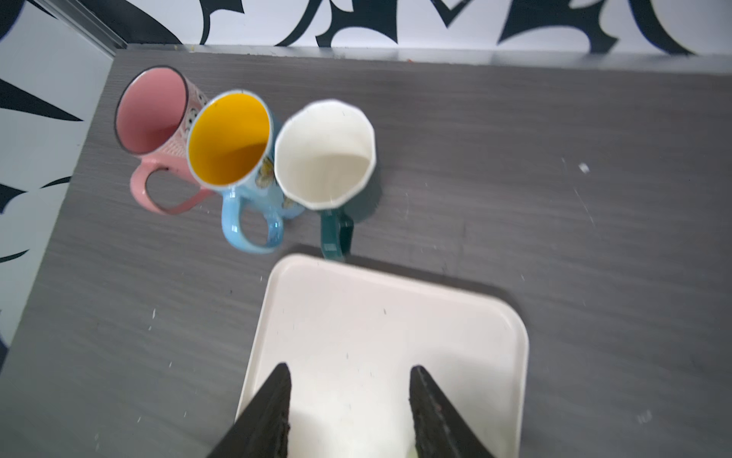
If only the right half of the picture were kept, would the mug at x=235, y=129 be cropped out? Yes.
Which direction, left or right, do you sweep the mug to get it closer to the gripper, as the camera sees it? Right.
